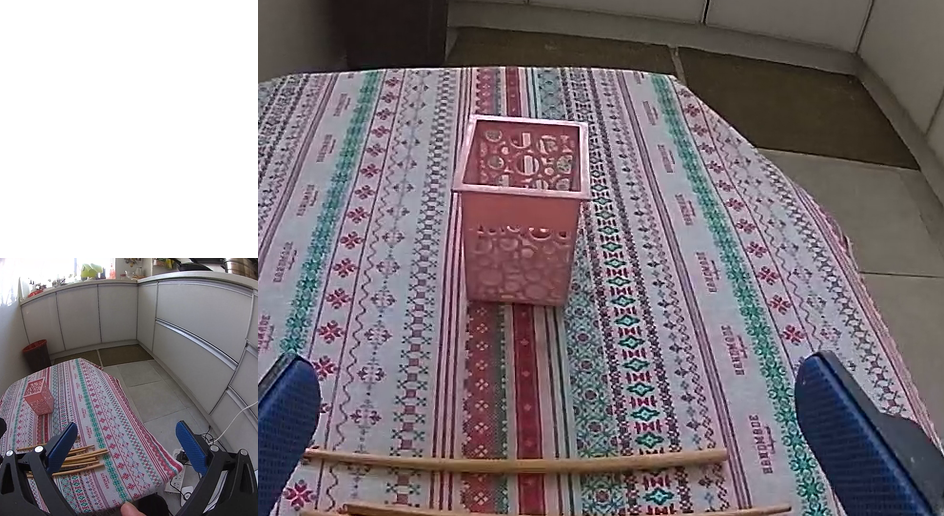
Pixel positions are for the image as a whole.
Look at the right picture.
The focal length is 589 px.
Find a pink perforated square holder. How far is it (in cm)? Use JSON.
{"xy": [521, 233], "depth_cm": 34.4}
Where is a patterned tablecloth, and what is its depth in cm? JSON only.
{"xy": [388, 242], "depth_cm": 41.9}
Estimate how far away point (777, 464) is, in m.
0.303
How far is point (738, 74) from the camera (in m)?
1.268
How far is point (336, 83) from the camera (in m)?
0.584
